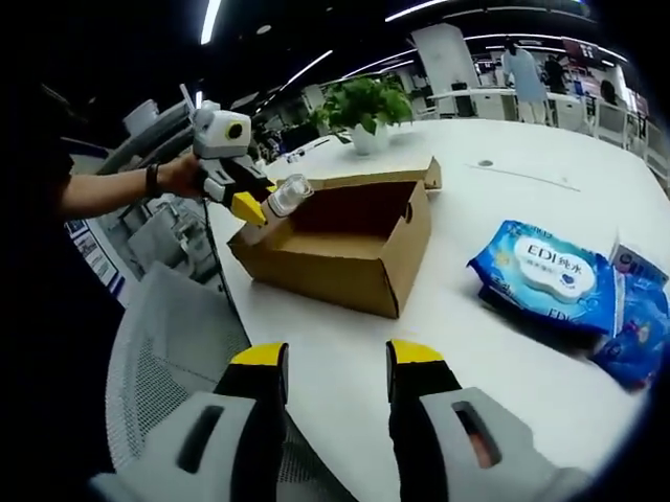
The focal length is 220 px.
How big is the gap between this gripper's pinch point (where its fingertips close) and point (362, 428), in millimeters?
109

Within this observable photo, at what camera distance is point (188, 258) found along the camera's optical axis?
5.592 feet

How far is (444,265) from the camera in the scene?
0.260 metres

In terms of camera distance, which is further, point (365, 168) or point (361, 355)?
point (365, 168)

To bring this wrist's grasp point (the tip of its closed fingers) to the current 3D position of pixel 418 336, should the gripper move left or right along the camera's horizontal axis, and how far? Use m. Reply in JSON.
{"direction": "right", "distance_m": 0.073}

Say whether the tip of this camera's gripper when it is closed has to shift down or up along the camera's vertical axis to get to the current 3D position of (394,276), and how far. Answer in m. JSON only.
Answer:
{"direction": "up", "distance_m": 0.028}

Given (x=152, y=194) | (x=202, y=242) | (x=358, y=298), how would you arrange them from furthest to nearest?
(x=202, y=242) → (x=152, y=194) → (x=358, y=298)

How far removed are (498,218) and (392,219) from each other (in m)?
0.178

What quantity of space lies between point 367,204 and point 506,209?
0.237 m

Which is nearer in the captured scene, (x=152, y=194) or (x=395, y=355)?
(x=395, y=355)

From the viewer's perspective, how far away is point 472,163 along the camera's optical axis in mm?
435

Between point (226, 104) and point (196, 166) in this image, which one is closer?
point (196, 166)

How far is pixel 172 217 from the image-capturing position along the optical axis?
1.922 metres

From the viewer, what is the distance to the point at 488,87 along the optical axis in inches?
115.98

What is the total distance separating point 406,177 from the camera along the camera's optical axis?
426 millimetres

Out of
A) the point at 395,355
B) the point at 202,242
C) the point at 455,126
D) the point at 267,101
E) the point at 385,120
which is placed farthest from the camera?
the point at 267,101

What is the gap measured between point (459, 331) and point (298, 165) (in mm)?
1095

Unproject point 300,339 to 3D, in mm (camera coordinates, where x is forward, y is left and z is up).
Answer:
(256, 44, -115)

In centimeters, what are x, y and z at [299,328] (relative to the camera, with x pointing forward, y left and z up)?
(27.1, 4.7, -10.6)

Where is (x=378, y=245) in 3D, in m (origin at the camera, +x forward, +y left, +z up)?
(0.339, -0.066, 0.003)

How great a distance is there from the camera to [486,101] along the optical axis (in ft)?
6.261

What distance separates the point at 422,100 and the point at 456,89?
936 millimetres

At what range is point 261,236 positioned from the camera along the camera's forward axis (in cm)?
34.4

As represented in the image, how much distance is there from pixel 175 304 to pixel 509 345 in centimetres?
42.4

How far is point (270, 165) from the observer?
1597mm

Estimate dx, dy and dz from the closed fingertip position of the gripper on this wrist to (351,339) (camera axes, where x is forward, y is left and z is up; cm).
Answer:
(10.4, -0.6, -4.8)

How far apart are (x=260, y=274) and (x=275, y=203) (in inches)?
7.28
